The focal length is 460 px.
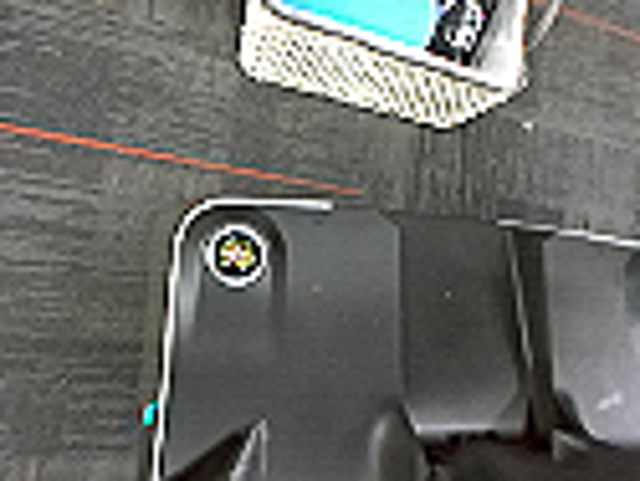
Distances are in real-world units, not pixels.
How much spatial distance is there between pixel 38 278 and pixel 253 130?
0.367m

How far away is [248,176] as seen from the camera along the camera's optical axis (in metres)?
0.713

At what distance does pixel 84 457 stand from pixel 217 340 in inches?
14.42

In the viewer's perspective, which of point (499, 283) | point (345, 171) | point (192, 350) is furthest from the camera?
point (345, 171)

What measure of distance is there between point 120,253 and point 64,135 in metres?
0.176

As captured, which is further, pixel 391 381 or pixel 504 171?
pixel 504 171

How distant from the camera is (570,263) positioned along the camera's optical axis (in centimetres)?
56.4

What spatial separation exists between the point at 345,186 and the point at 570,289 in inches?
14.48

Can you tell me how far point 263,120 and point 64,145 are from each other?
0.932ft

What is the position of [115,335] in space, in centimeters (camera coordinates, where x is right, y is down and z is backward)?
(-28.4, 13.2, -63.4)

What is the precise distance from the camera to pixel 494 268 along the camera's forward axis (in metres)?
0.576

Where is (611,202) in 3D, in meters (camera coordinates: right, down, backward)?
(0.610, -0.080, -0.954)

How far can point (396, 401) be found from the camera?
45.4 centimetres

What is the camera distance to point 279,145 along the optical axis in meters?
0.730

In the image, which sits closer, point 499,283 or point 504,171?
point 499,283

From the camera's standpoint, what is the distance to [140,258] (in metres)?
0.654

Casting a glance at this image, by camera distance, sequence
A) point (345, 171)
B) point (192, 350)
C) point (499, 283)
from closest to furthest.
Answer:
point (192, 350) < point (499, 283) < point (345, 171)

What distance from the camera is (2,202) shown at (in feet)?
1.973

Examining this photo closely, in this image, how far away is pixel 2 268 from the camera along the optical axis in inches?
23.44

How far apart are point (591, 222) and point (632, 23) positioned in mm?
455

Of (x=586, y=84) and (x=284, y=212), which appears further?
(x=586, y=84)

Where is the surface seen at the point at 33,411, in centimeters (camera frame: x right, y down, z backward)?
(-37.7, 22.6, -59.6)

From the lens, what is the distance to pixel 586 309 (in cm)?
55.9
